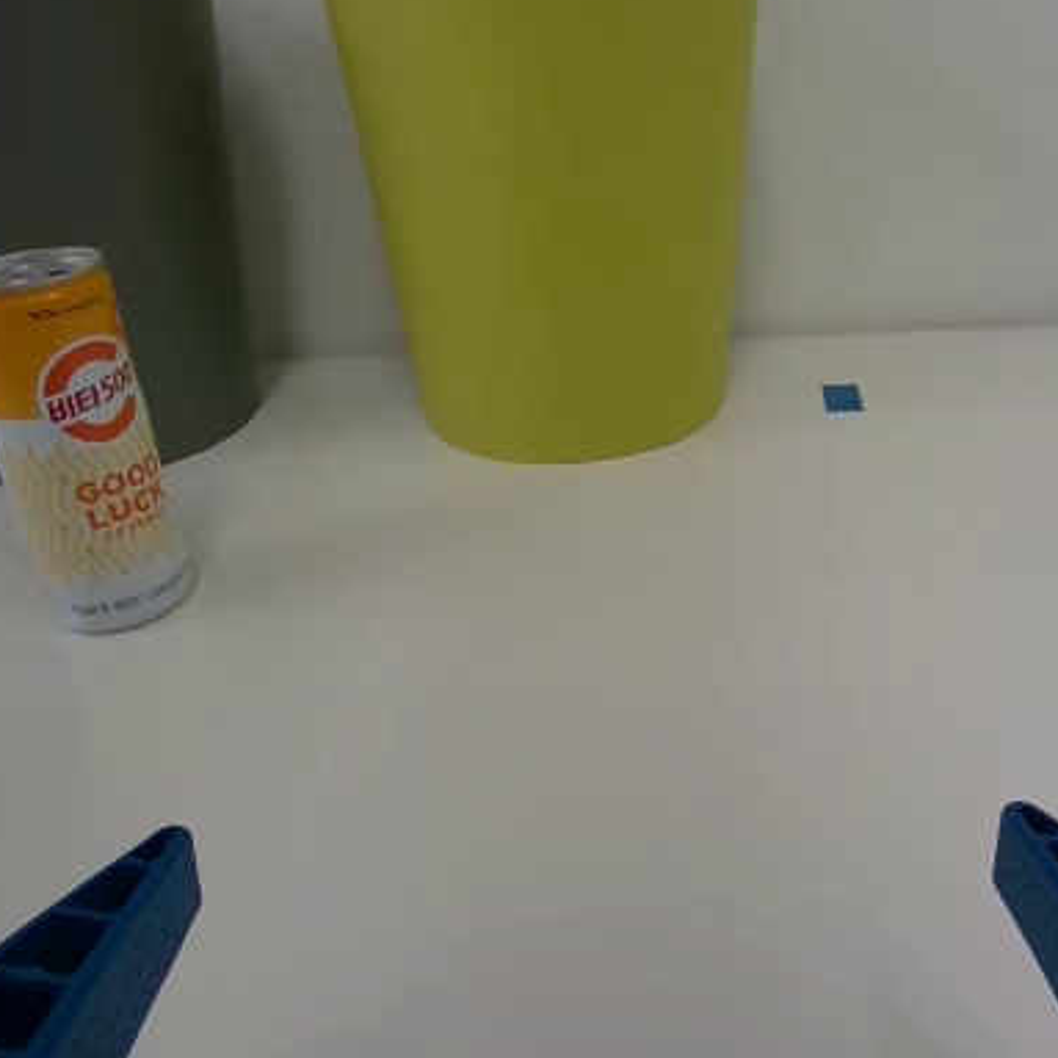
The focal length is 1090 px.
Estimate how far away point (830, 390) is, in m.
0.587
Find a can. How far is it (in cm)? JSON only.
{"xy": [48, 360], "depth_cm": 35.4}
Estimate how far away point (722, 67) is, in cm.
46.0
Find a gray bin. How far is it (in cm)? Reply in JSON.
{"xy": [106, 103], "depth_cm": 46.6}
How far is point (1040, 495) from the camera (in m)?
0.464
